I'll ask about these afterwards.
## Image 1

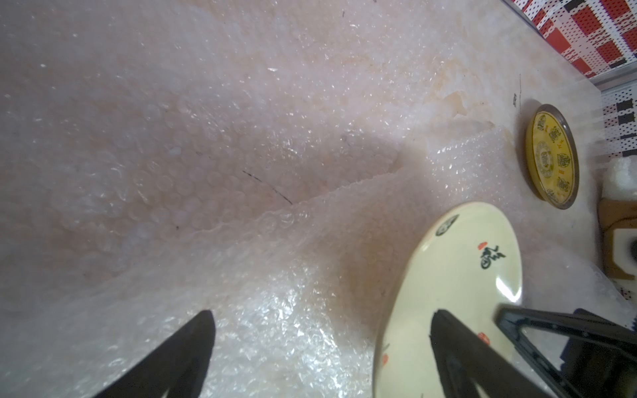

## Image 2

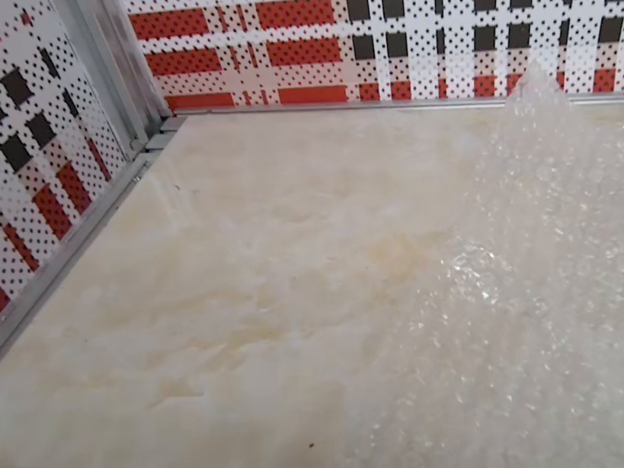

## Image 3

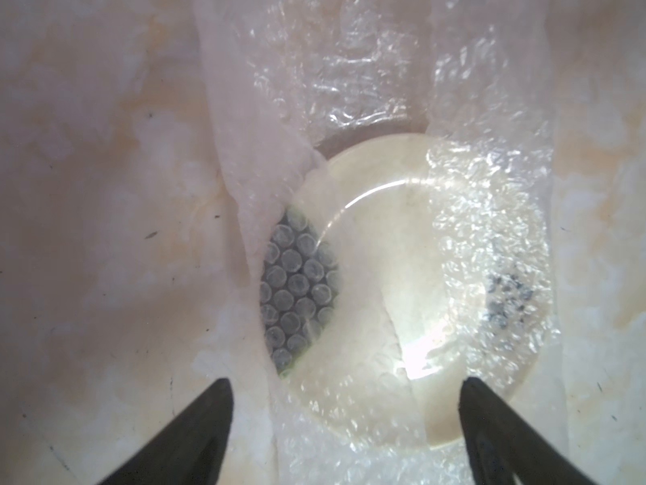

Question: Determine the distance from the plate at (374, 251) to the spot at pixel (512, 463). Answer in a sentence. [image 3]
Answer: Going straight from the plate at (374, 251) to the spot at pixel (512, 463) covers 9.7 cm.

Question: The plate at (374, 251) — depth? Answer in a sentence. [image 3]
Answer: The distance between the lens and the plate at (374, 251) is 14.8 cm.

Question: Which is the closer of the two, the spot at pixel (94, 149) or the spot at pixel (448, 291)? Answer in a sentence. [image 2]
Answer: The nearer to the camera, of the spot at pixel (94, 149) and the spot at pixel (448, 291), is the spot at pixel (448, 291).

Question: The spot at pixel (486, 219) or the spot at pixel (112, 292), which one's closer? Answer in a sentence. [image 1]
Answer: Between the spot at pixel (112, 292) and the spot at pixel (486, 219), the one that comes first in depth is the spot at pixel (112, 292).

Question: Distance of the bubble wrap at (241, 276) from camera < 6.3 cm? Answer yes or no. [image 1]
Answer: No

